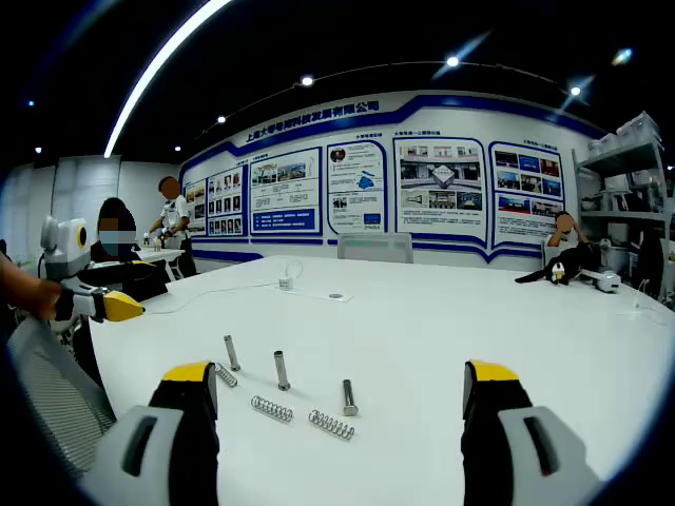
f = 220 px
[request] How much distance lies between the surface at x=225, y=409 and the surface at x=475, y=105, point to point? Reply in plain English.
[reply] The surface at x=225, y=409 and the surface at x=475, y=105 sit about 110.7 inches from each other.
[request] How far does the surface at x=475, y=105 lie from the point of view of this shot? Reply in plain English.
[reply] By my estimate, the surface at x=475, y=105 is 63.7 inches from the camera.
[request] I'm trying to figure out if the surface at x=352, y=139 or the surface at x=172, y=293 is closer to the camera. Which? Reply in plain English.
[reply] Of the two, the surface at x=352, y=139 and the surface at x=172, y=293, the one nearest the camera is the surface at x=172, y=293.
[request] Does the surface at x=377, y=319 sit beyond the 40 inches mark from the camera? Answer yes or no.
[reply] No
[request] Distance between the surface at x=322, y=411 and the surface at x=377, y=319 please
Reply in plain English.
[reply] The surface at x=322, y=411 and the surface at x=377, y=319 sit about 11.0 inches from each other.
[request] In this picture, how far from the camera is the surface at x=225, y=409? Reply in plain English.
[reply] The estimated depth of the surface at x=225, y=409 from the camera is 7.8 inches.
